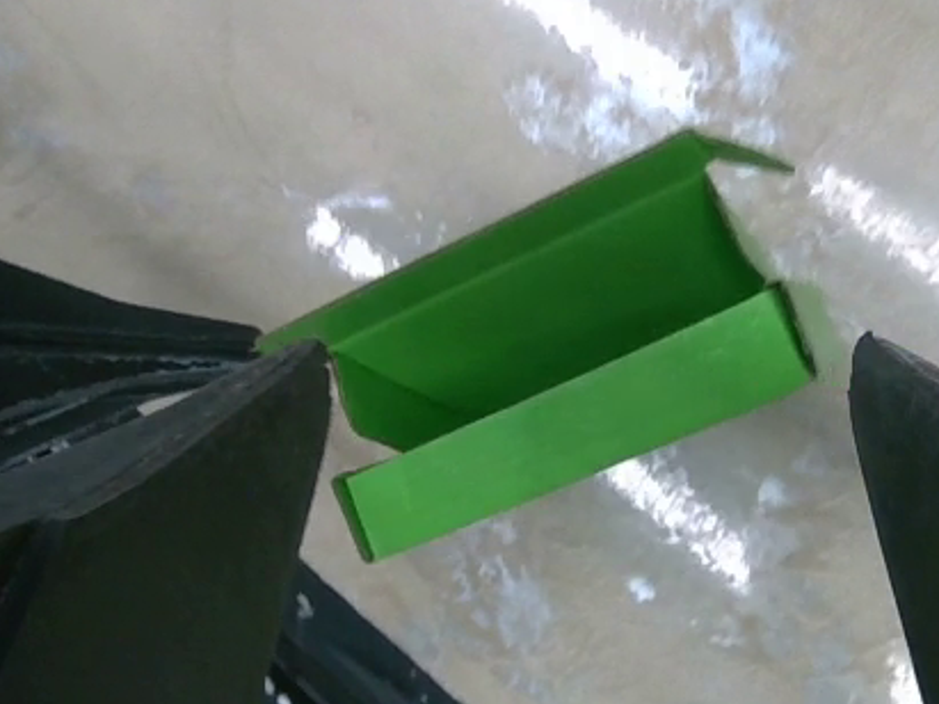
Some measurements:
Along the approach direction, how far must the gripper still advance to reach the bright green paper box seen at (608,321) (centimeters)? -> 7.6 cm
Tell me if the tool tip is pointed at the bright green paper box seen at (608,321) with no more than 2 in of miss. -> no
